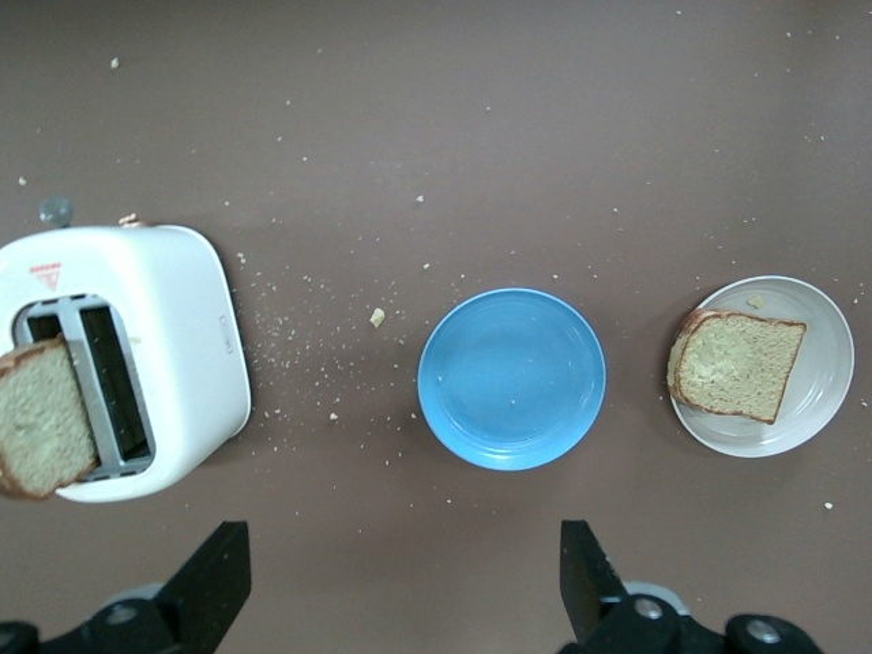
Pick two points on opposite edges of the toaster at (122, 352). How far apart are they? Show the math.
Real size: about 21.5 cm
Edges: (92, 226), (155, 491)
Size in the image = sqrt((155 - 92)^2 + (491 - 226)^2) = 272 px
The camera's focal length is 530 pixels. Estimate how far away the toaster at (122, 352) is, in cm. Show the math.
Depth = focal length * real size / size in the image = 530 * 21.5 / 272 = 41.9 cm
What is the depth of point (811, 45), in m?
0.521
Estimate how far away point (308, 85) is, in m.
0.526
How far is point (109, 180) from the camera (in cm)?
54.0
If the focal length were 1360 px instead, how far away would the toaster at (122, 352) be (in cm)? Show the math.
Depth = focal length * real size / size in the image = 1360 * 21.5 / 272 = 107.5 cm
